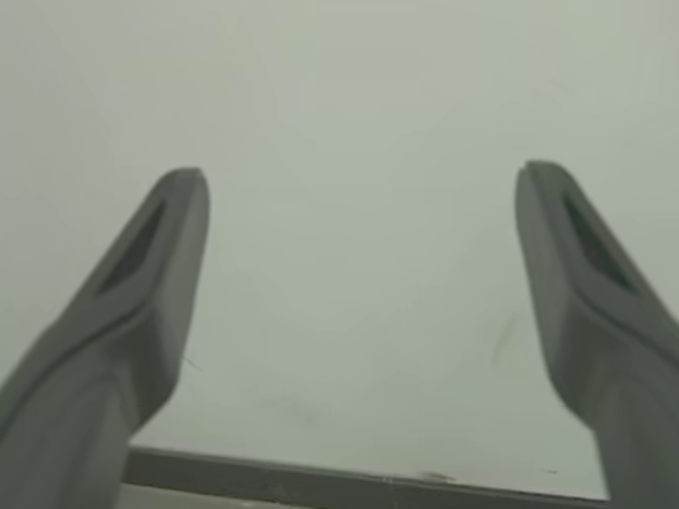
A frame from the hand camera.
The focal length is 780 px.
**Give me the range from the camera to the spot at pixel [90, 8]. [cm]**
~46.3 cm

**How far into the scene is the spot at pixel [174, 85], counting from the camera in cm?**
~47.8 cm

**Is the spot at pixel [218, 19] nearer than 71 cm to the camera or not? Reply YES or NO.**
YES

**Which one is closer up, the spot at pixel [589, 328] or the spot at pixel [549, 423]?**
the spot at pixel [589, 328]

